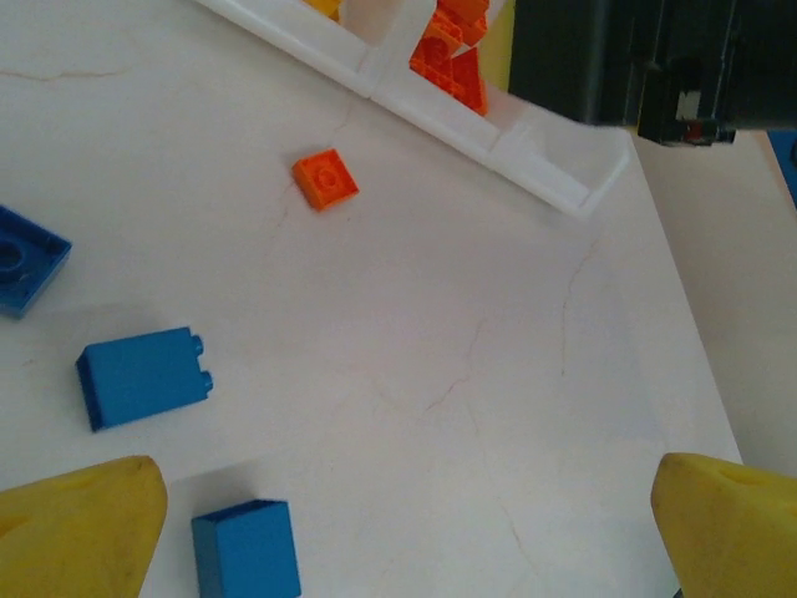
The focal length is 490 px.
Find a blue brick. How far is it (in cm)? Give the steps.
Position in the image: (244, 548)
Edges: (195, 559), (294, 546)
Size in the image = √((294 − 195)² + (559 − 546)²) = 100 px
Actual size ≈ 4.2 cm
Distance from the camera = focal length × actual size ÷ size in the image = 490 × 4.2 ÷ 100 = 20.6 cm
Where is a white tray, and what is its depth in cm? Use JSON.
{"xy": [570, 173], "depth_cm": 46.0}
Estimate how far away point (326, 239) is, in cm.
29.8
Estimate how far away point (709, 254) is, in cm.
66.2
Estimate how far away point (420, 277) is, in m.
0.339
